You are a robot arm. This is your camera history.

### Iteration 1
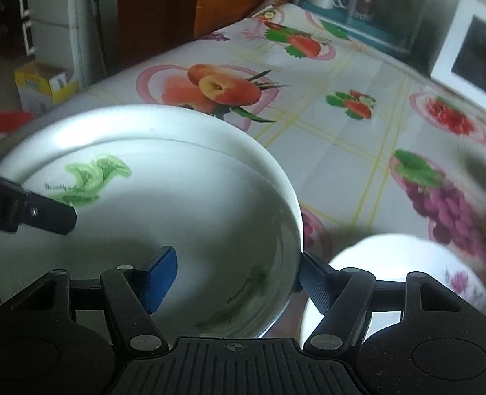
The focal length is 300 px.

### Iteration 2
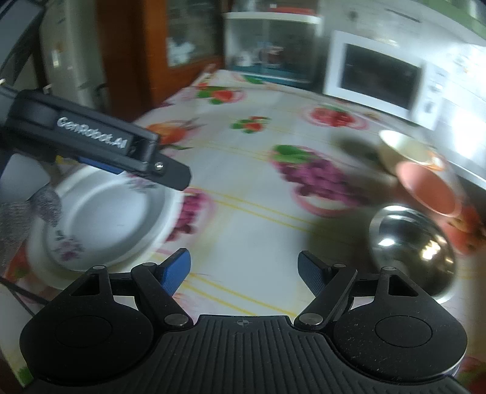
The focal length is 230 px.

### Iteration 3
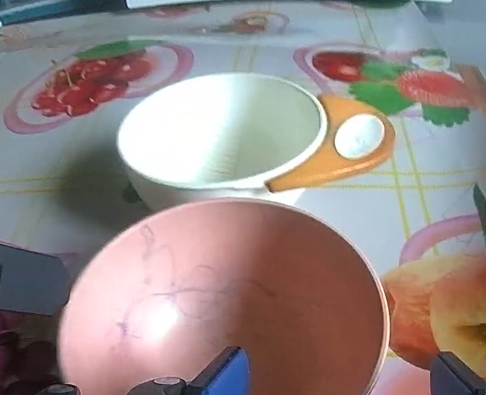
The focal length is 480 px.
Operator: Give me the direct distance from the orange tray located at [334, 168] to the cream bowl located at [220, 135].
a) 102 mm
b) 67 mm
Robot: a
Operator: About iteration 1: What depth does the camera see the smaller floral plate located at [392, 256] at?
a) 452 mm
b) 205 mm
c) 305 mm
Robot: b
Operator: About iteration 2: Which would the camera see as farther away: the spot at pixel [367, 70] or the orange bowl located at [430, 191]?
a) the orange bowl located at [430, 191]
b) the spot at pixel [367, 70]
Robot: b
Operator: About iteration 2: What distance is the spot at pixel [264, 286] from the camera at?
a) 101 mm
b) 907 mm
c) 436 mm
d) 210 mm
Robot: d
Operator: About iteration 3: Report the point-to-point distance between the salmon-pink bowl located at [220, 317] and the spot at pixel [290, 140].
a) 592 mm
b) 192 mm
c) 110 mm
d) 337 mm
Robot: c
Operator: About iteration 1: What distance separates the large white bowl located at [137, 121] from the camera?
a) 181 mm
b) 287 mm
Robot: a
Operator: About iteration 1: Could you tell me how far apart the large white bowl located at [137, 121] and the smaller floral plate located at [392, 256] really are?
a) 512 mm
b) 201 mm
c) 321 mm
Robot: b
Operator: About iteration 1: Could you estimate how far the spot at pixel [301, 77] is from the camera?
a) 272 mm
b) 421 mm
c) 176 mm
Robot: b
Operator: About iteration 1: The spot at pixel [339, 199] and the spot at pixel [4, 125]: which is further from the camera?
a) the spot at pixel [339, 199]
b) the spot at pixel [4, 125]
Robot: b
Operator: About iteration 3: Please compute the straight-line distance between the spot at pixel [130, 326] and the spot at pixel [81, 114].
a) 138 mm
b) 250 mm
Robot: b
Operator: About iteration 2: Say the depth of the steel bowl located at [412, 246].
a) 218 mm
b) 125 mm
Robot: a
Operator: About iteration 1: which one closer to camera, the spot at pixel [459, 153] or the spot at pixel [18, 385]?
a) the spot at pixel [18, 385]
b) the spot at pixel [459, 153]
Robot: a
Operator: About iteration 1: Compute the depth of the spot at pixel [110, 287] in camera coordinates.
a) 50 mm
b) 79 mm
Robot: b
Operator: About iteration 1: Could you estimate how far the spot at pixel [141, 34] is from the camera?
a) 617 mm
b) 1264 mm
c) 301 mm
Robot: a
